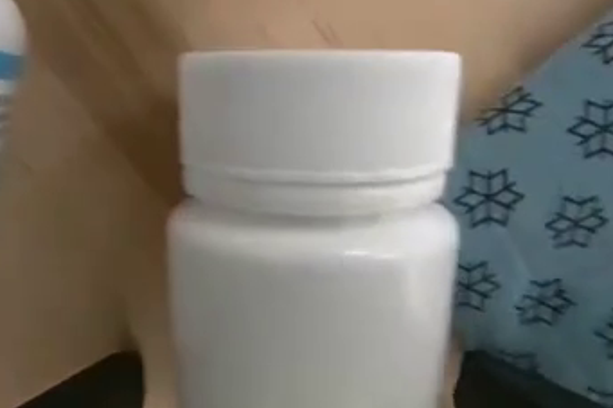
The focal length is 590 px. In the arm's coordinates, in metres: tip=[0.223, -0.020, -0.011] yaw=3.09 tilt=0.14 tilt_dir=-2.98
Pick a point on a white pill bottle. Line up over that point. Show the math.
White pill bottle: at (310, 304)
Spot straight below the gripper: (311, 385)
Error right in the picture ≈ -0.005 m
Error up in the picture ≈ 0.023 m
Picture right, in the arm's axes = (cos(yaw), sin(yaw)) = (cos(3.09), sin(3.09)) = (-0.999, 0.052)
Picture up, in the arm's axes = (-sin(yaw), cos(yaw)) = (-0.052, -0.999)
Move = error right × picture right + error up × picture up = -0.005 × (-0.999, 0.052) + 0.023 × (-0.052, -0.999) = (0.004, -0.023) m
Goal = tip + move = (0.223, -0.020) + (0.004, -0.023) = (0.227, -0.043) m
Length of the move = √(0.004² + (-0.023)²) = 0.023 m
Already lined up (within 0.02 m)? 0.023 ≥ 0.02, so no
